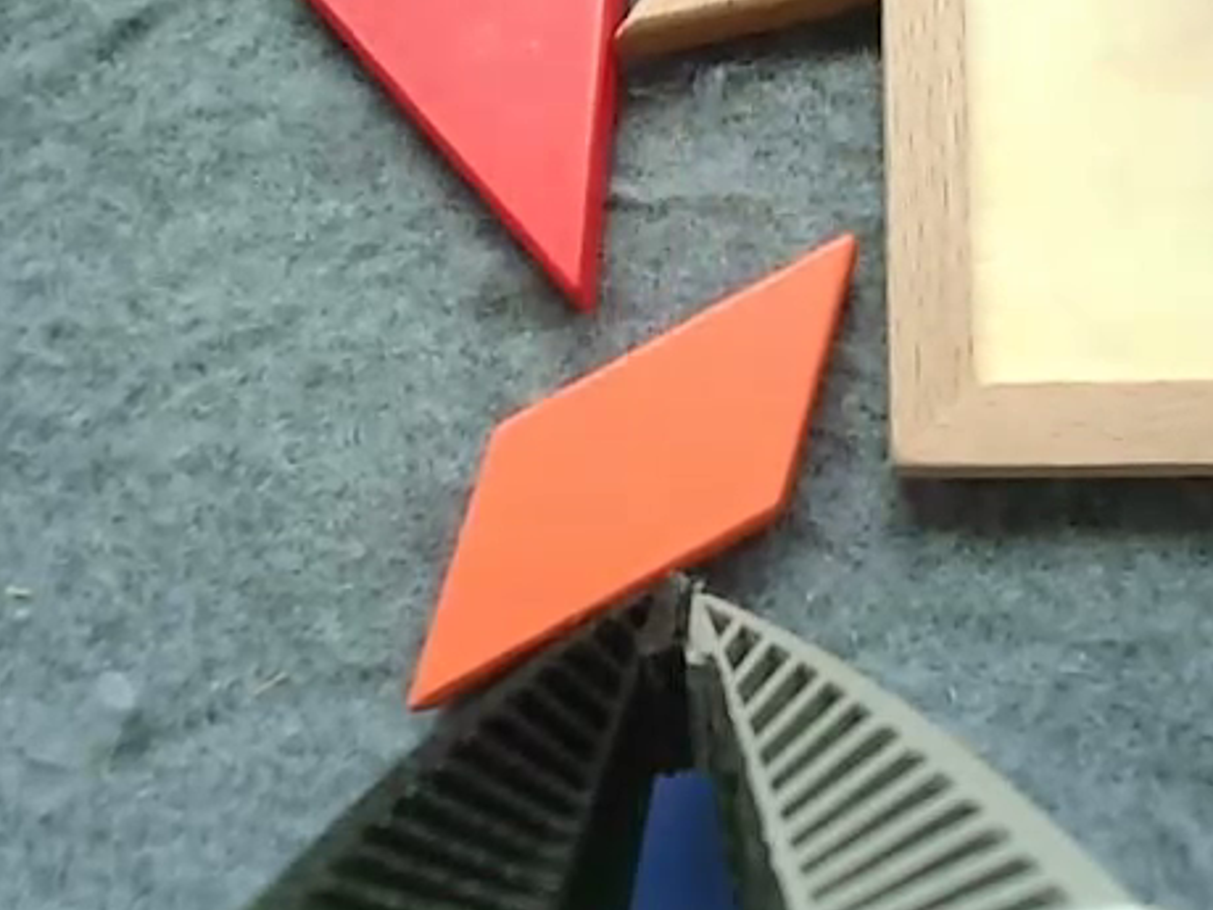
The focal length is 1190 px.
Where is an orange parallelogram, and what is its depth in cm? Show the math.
Pixel: (636, 470)
Edges: (581, 380), (683, 567)
Span in pixels = √((683 - 581)² + (567 - 380)²) = 213 px
True span ≈ 2.6 cm
Distance from the camera = focal length · true span / span in pixels = 1190 · 2.6 / 213 = 14.5 cm
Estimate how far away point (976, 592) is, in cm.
14.0
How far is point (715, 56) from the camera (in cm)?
15.7
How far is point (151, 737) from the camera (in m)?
0.145
